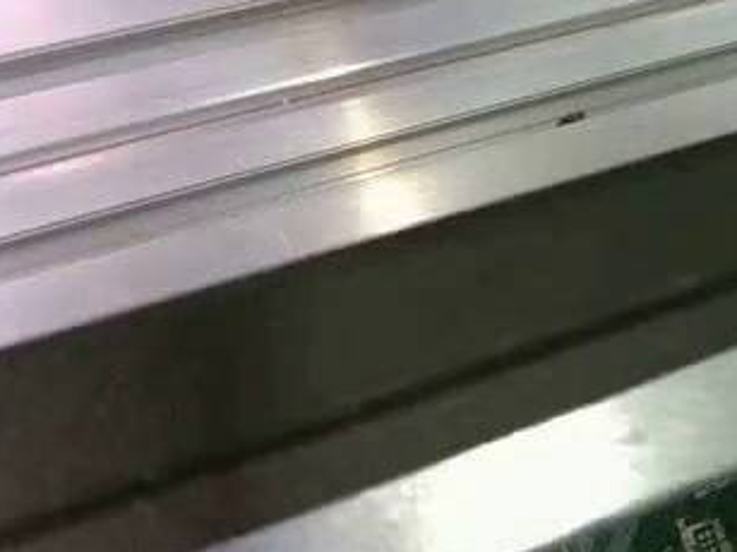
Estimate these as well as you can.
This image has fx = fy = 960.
The estimated depth of point x=457, y=356 from the camera is 49mm.
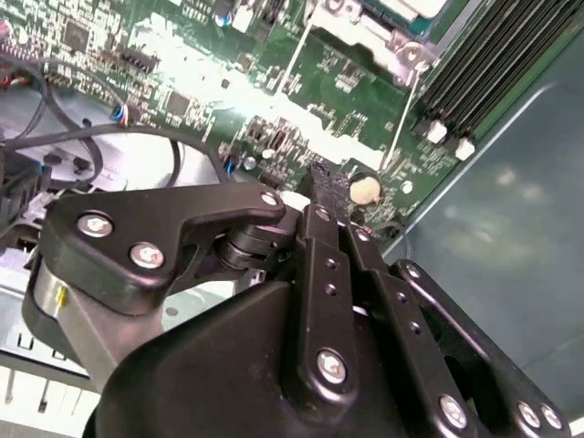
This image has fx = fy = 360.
The estimated depth of point x=471, y=362 from the camera is 94mm.
